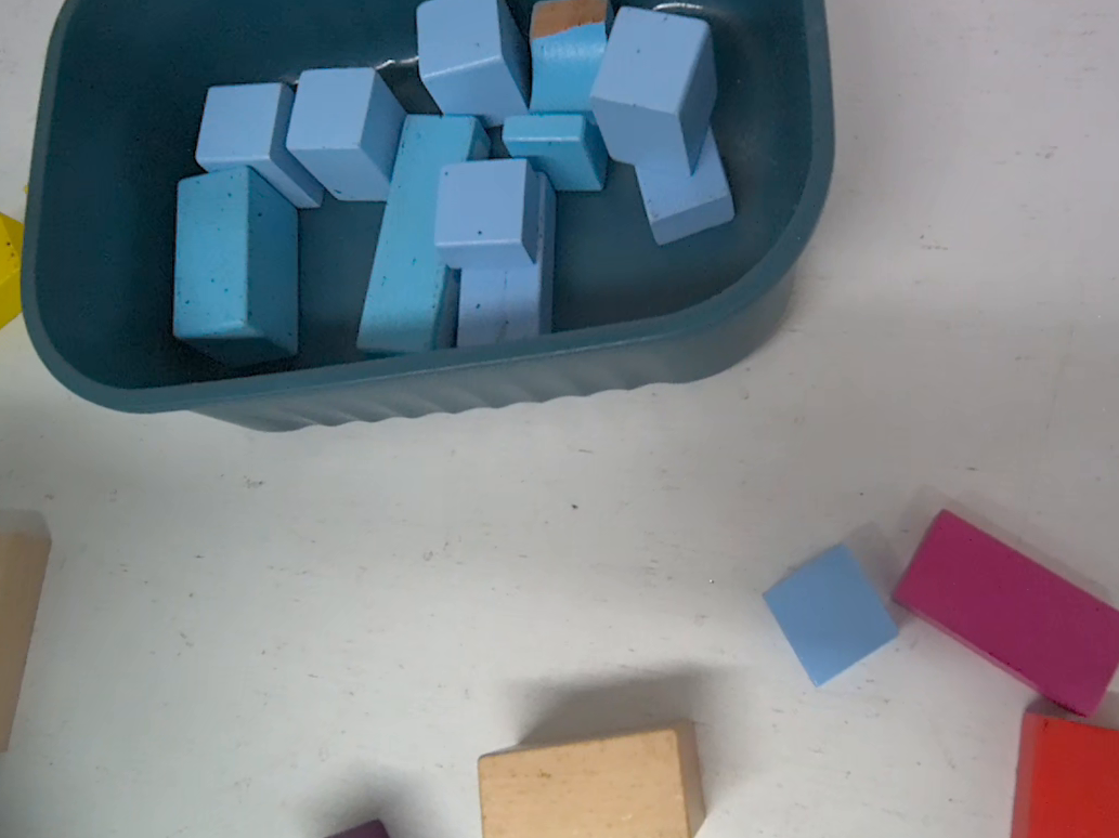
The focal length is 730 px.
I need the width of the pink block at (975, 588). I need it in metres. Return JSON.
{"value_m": 0.029}
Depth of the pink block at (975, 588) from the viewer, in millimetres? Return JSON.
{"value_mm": 211}
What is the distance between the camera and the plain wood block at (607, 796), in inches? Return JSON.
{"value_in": 8.0}
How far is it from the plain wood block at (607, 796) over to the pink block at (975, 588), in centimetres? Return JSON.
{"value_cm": 11.9}
